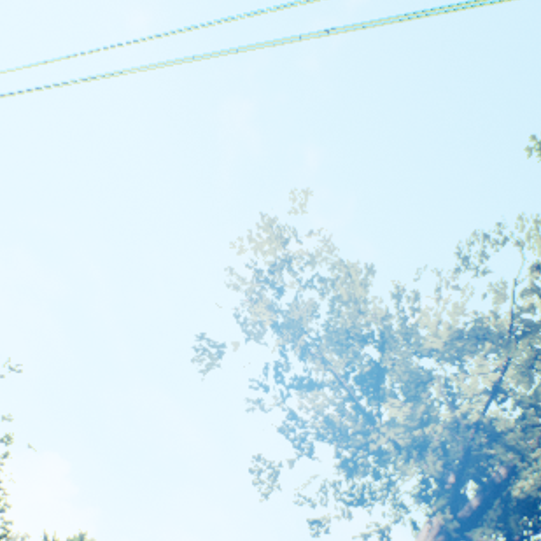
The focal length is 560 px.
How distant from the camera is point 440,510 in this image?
10736mm

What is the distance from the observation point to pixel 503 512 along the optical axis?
846cm

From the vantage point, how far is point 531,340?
14.4m

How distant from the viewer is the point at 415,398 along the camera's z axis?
51.5ft

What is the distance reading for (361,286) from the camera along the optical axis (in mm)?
16513
